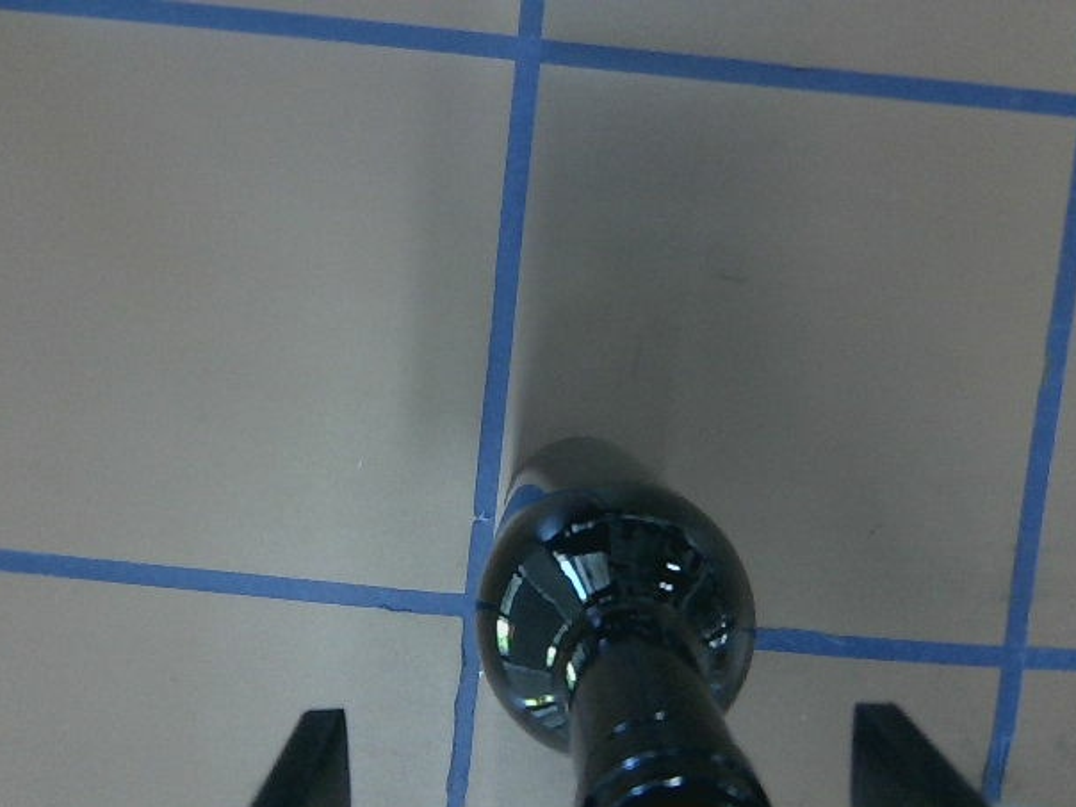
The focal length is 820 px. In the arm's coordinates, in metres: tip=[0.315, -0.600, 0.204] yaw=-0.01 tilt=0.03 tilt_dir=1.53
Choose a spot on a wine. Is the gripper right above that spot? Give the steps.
Wine: pixel (606, 597)
Where the gripper would land: (594, 726)
Gap right in the picture: about 0.006 m
Gap up in the picture: about 0.016 m
Picture right, in the arm's axes = (cos(yaw), sin(yaw)) = (cos(-0.01), sin(-0.01)) = (1.000, -0.010)
Picture up, in the arm's axes = (-sin(yaw), cos(yaw)) = (0.010, 1.000)
Move = gap right * picture right + gap up * picture up = 0.006 * (1.000, -0.010) + 0.016 * (0.010, 1.000) = (0.006, 0.016) m
Goal = tip + move = (0.315, -0.600) + (0.006, 0.016) = (0.321, -0.584) m
Length of the move = sqrt(0.006^2 + 0.016^2) = 0.017 m
Lined up (within 0.02 m)? 0.017 < 0.02, so yes
